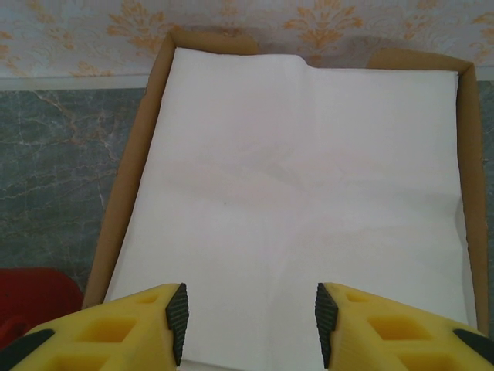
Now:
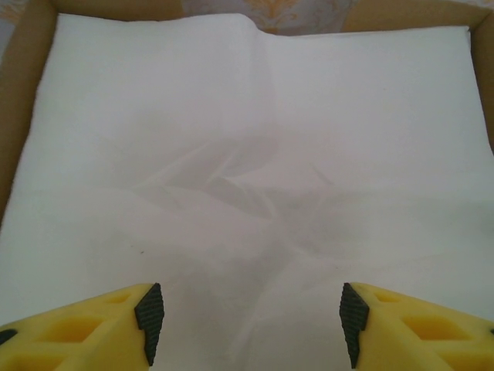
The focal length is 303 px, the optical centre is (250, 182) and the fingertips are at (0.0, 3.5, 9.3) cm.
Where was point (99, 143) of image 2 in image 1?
[199, 135]
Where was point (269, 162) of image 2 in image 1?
[306, 156]
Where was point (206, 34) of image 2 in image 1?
[272, 67]
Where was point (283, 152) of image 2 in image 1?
[316, 150]
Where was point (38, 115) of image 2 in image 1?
[162, 114]
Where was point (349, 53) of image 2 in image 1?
[369, 85]
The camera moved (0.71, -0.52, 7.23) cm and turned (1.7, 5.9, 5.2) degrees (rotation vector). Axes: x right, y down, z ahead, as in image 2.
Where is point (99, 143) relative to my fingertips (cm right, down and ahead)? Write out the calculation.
In image 1: (199, 135)
Lens distortion: small
Without the rotation = (199, 135) rotated by (-1.7, -5.9, -5.2) degrees = (163, 149)
Parallax in x = 163 - 99 = 64 px
Pixels from centre = 163 - 250 = -87 px
Depth = (focal length · move right - pixels from centre · move ahead) / parallax = (303 · 0.71 - (-87) · 7.23) / 64 = (215.13 - (-629.01)) / 64 = 844.14 / 64 = 13.2 cm
Right of the camera = (x - centre x) · depth / focal length = (99 - 250) · 13.2 / 303 = -6.6 cm
Down from the camera = (y - centre y) · depth / focal length = (143 - 182) · 13.2 / 303 = -1.7 cm
From the fingertips = (right, down, depth) - fingertips = (-6.6, -1.7, 13.2) - (0.0, 3.5, 9.3) = (-6.6, -5.2, 3.9) cm
Between the fingers? no
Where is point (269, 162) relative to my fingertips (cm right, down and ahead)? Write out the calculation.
In image 1: (306, 156)
Lens distortion: small
Without the rotation = (306, 156) rotated by (-1.7, -5.9, -5.2) degrees = (272, 162)
Parallax in x = 272 - 269 = 3 px, too small to triangulate
Depth ≈ 12.5 cm
Right of the camera = (x - centre x) · depth / focal length = (269 - 250) · 12.5 / 303 = 0.8 cm
Down from the camera = (y - centre y) · depth / focal length = (162 - 182) · 12.5 / 303 = -0.8 cm
From the fingertips = (right, down, depth) - fingertips = (0.8, -0.8, 12.5) - (0.0, 3.5, 9.3) = (0.8, -4.3, 3.2) cm
Between the fingers? no
